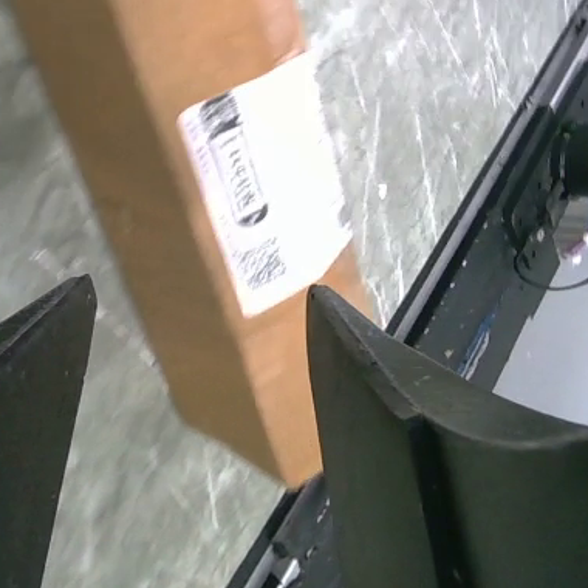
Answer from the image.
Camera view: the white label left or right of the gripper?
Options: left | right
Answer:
right
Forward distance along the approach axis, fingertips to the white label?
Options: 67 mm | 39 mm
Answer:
67 mm
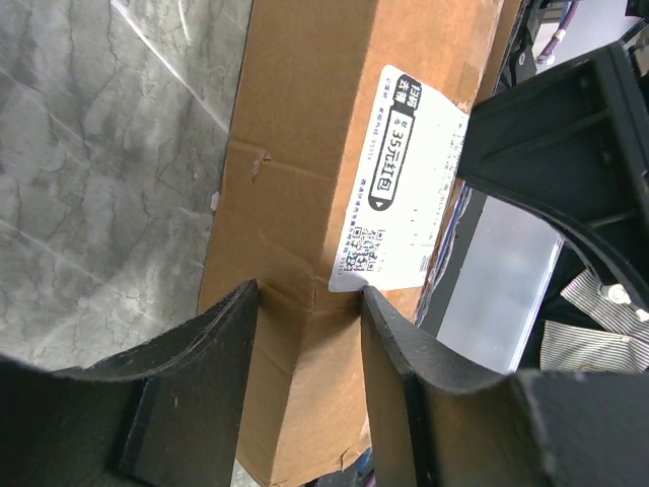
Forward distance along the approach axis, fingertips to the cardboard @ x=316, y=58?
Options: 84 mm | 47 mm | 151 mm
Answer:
47 mm
